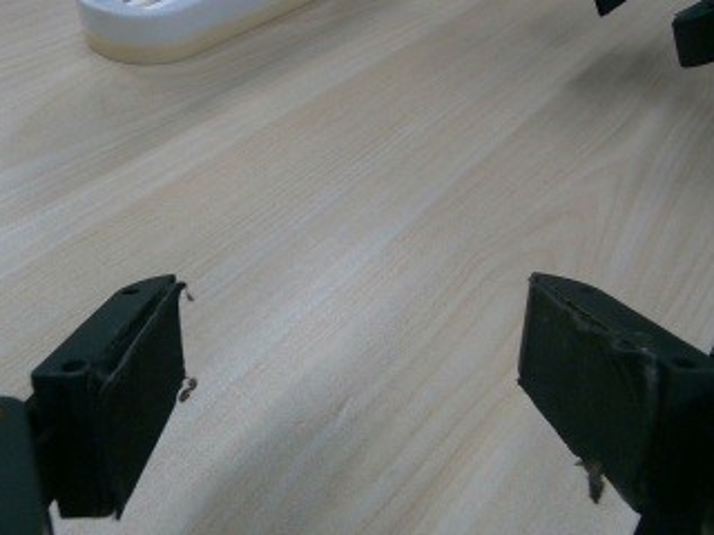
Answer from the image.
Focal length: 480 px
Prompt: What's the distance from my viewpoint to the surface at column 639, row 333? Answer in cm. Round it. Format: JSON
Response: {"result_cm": 7}

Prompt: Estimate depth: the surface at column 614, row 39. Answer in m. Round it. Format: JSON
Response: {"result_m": 0.31}

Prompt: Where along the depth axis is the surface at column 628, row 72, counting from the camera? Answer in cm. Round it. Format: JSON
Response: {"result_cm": 29}

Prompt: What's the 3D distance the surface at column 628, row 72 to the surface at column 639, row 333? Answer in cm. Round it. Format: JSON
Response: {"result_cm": 27}

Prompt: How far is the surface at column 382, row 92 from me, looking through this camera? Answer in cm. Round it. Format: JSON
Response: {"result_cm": 24}

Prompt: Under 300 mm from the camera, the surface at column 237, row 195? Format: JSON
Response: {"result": true}

